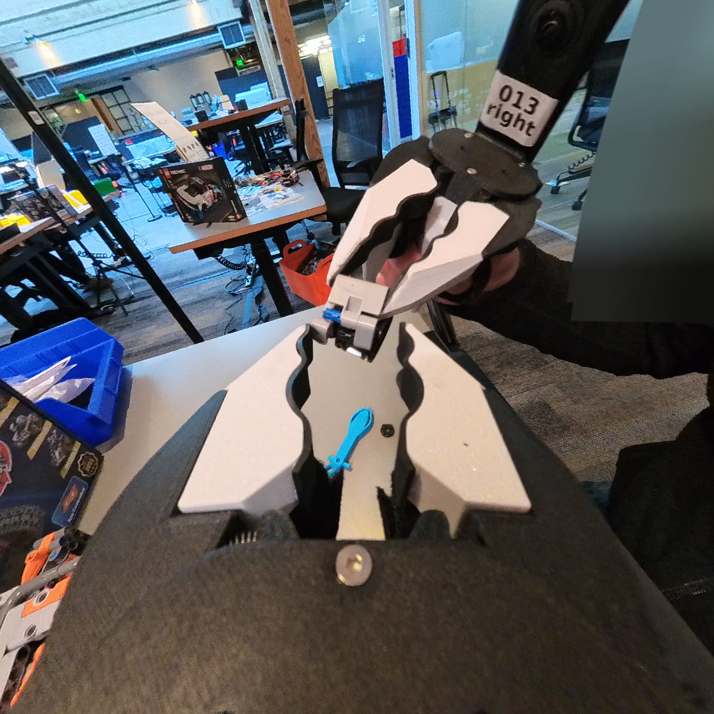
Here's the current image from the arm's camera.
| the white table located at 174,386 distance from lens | 48.0 centimeters |
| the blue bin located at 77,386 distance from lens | 47.2 centimeters |
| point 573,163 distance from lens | 283.1 centimeters |
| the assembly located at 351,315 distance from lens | 12.8 centimeters |
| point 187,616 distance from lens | 4.4 centimeters |
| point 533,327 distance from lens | 29.7 centimeters |
